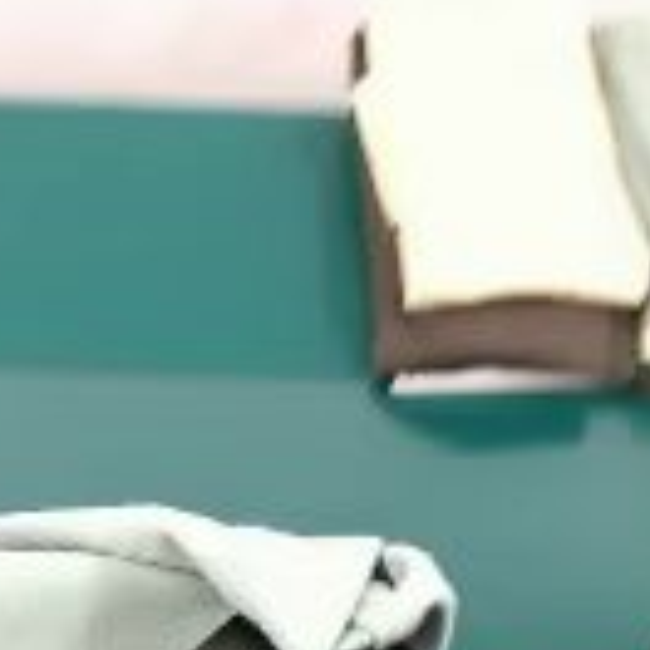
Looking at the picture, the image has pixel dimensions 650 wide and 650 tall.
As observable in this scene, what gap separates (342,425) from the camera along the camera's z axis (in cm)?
66.0

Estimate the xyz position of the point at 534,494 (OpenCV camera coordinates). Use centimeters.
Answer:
(12.0, 9.8, 65.1)

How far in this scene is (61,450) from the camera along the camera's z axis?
63.3cm

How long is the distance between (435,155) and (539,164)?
5.7 cm

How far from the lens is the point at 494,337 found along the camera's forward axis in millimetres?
628

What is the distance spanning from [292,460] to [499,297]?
0.481 feet

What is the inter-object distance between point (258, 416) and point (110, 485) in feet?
0.313

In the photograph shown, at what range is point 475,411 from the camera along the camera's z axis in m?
0.674

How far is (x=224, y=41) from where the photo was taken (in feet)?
2.618

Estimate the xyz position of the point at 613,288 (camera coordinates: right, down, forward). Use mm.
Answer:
(152, -19, 615)

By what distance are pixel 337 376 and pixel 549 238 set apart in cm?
14.5

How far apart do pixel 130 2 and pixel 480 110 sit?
0.905ft

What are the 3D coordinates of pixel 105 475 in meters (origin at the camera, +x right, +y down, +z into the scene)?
(-0.124, 0.085, 0.628)

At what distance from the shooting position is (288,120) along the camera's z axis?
2.541 feet

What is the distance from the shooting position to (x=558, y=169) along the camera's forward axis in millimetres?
639

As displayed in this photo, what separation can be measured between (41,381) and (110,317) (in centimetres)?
5.9

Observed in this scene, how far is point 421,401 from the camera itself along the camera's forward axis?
673 mm

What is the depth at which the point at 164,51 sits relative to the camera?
794mm
